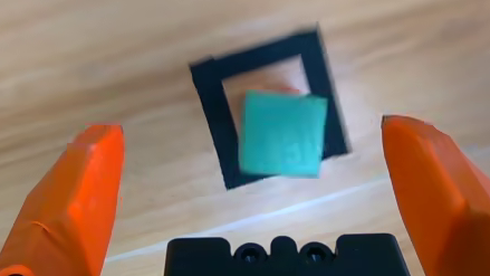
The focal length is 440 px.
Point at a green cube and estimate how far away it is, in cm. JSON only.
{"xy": [284, 124], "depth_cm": 26.4}
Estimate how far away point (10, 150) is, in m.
0.347
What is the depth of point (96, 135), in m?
0.126
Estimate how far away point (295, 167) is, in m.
0.267
